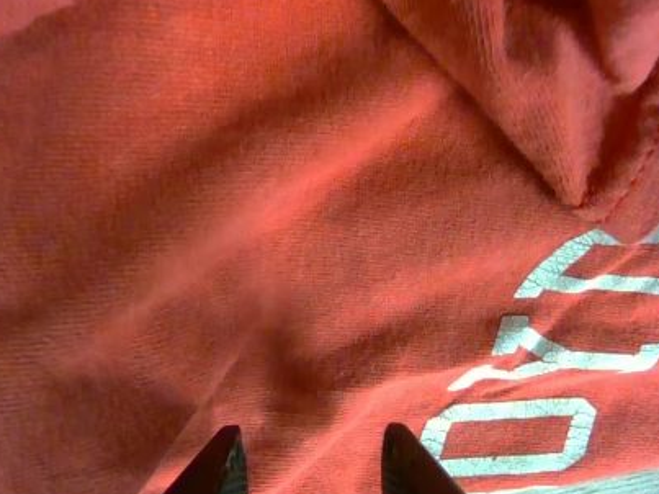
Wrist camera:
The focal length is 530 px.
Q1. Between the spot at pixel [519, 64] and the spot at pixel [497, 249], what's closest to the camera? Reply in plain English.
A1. The spot at pixel [519, 64] sits closer.

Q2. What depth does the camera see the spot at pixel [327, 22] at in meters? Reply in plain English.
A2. Close to 0.089 m.

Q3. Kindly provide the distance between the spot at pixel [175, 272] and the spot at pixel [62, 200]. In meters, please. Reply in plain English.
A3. Roughly 0.023 m in a straight line.

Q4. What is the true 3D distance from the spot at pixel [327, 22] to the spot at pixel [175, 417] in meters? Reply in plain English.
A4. Somewhere around 0.080 m.

